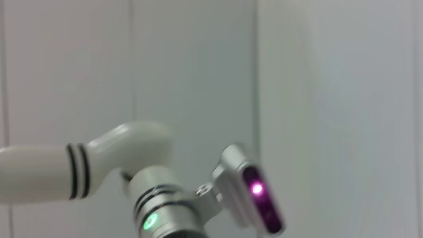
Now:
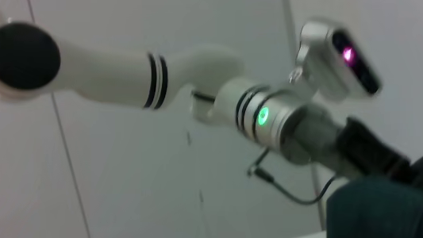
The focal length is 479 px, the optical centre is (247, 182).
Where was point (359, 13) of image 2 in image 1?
[316, 131]
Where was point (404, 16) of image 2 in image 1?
[354, 147]
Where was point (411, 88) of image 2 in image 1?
[354, 214]
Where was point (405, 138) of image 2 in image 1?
out of view
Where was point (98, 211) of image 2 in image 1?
out of view
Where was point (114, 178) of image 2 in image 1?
out of view
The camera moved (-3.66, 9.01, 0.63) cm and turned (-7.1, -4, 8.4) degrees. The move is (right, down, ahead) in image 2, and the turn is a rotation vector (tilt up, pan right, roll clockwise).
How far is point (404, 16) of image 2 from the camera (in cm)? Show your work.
Same point in image 1: (354, 147)
Lens distortion: small
Without the rotation = (354, 147) rotated by (7.1, 4, -8.4) degrees = (381, 67)
Parallax in y = 67 - 16 = 51 px
Pixels from centre = 67 - 182 = -115 px
Depth = (focal length * move down - pixels from centre * move ahead) / parallax = (479 * 9.01 - (-115) * 0.63) / 51 = (4315.79 - (-72.45)) / 51 = 4388.24 / 51 = 86.0 cm
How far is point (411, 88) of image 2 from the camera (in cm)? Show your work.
Same point in image 1: (354, 214)
Lens distortion: small
Without the rotation = (354, 214) rotated by (7.1, 4, -8.4) degrees = (389, 136)
Parallax in y = 136 - 88 = 48 px
Pixels from centre = 136 - 182 = -46 px
Depth = (focal length * move down - pixels from centre * move ahead) / parallax = (479 * 9.01 - (-46) * 0.63) / 48 = (4315.79 - (-28.98)) / 48 = 4344.77 / 48 = 90.5 cm
